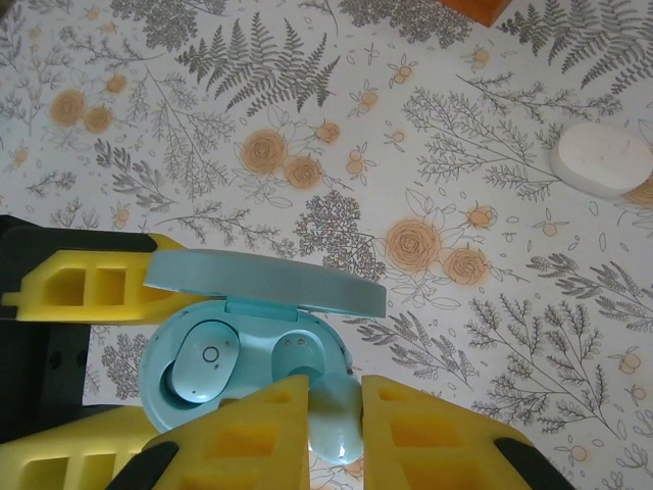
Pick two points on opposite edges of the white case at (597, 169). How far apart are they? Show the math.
True size ≈ 4.5 cm
Endpoints: (586, 192), (617, 129)
Size in pixels = √((617 − 586)² + (192 − 129)²) = 70 px
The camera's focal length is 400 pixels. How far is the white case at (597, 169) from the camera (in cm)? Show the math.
Distance = focal length × true size ÷ size in pixels = 400 × 4.5 ÷ 70 = 25.7 cm
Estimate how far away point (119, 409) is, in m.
0.124
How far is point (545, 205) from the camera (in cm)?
28.8
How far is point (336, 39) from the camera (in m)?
0.348
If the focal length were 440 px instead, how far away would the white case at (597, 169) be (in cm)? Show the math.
Distance = focal length × true size ÷ size in pixels = 440 × 4.5 ÷ 70 = 28.3 cm
